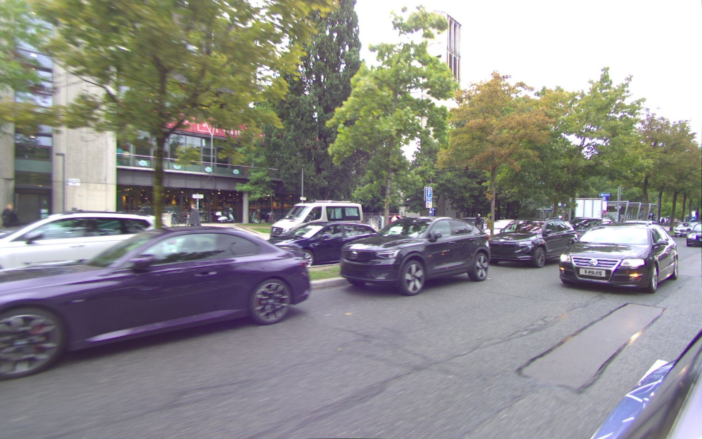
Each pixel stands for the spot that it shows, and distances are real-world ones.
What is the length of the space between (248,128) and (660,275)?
9244 millimetres

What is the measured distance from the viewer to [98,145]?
84.9 ft

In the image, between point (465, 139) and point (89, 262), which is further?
point (465, 139)

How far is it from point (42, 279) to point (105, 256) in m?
1.56

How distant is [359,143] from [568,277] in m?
6.62

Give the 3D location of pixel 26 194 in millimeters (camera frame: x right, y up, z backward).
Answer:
(-24913, 1531, -28291)

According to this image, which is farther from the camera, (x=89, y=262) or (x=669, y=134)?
(x=669, y=134)

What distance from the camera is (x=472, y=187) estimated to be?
5184 centimetres

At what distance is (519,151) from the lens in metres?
17.9

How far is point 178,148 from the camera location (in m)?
8.82

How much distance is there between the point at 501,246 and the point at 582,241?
3.69m

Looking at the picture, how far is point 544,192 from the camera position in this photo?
18.8 meters

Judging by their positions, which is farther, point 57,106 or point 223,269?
point 57,106

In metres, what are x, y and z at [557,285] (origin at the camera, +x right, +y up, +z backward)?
(4.85, -1.54, -8.32)

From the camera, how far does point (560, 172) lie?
18.4 meters

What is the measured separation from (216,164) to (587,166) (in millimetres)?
30926

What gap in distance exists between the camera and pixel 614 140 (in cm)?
1651

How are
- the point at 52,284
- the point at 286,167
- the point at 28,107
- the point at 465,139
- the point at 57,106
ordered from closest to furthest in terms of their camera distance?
the point at 52,284 → the point at 28,107 → the point at 57,106 → the point at 465,139 → the point at 286,167

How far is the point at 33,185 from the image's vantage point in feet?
79.9

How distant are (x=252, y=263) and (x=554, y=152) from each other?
16867 millimetres

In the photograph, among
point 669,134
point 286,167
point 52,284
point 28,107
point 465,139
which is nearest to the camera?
point 52,284

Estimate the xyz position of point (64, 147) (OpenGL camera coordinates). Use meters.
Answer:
(-19.13, 4.45, -24.66)

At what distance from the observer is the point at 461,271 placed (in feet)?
28.4
